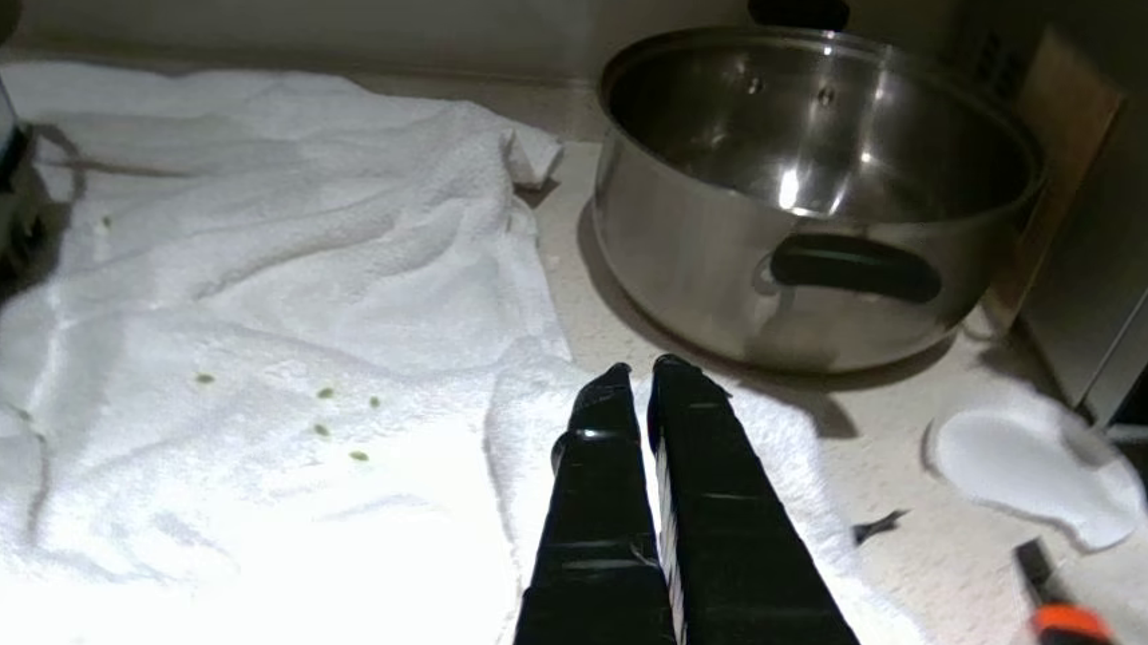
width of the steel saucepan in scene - 224 mm
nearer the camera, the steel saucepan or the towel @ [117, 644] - the towel
